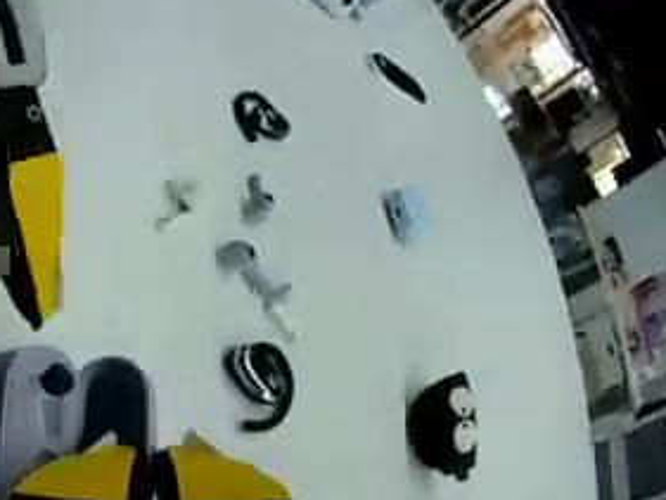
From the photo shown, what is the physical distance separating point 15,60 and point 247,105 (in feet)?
0.709

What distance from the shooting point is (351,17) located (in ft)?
2.079

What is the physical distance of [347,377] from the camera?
0.975ft

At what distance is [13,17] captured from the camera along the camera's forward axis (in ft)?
0.374

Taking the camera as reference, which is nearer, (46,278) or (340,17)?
(46,278)

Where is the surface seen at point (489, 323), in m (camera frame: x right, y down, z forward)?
(0.180, 0.082, 0.543)

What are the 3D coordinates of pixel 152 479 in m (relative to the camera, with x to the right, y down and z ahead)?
(-0.038, 0.055, 0.103)

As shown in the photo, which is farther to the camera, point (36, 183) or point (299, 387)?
point (299, 387)

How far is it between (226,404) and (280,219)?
0.410 ft

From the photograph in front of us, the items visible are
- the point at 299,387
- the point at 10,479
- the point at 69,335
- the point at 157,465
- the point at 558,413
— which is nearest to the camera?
the point at 10,479

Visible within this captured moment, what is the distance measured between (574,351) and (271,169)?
2.931ft

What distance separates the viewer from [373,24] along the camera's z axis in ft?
2.286

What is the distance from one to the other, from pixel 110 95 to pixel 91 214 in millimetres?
76

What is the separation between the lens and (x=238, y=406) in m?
0.222

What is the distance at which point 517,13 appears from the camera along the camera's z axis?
5.260 meters

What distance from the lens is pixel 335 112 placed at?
43.7 cm

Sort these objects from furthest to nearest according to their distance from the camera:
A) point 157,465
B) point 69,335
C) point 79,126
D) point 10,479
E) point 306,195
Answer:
point 306,195, point 79,126, point 69,335, point 157,465, point 10,479

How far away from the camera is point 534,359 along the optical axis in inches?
25.94

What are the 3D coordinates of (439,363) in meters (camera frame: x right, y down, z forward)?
(0.093, 0.093, 0.406)

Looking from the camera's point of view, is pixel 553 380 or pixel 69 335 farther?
pixel 553 380

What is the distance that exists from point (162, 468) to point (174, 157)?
18.6 cm

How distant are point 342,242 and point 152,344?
17.8 cm

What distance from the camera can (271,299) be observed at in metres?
0.263
